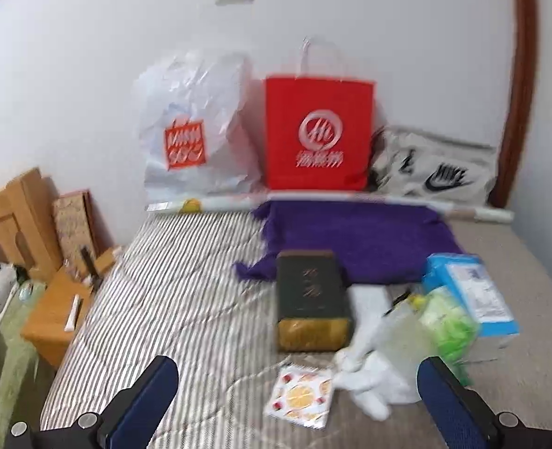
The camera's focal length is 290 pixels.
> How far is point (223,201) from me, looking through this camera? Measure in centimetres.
58.1 cm
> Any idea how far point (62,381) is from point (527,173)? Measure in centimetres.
115.1 cm
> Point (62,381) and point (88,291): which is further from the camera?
point (88,291)
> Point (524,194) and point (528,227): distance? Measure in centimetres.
10.4 cm
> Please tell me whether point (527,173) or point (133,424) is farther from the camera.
point (527,173)
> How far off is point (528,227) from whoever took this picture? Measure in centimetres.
60.4 cm
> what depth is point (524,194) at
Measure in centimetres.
62.3 cm
